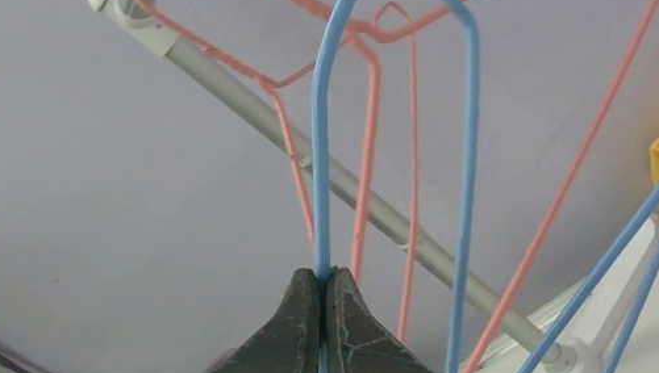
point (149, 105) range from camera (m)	0.58
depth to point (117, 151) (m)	0.61
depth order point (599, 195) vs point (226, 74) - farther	point (599, 195)
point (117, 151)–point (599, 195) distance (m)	0.54
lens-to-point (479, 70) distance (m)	0.57
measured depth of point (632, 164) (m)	0.63
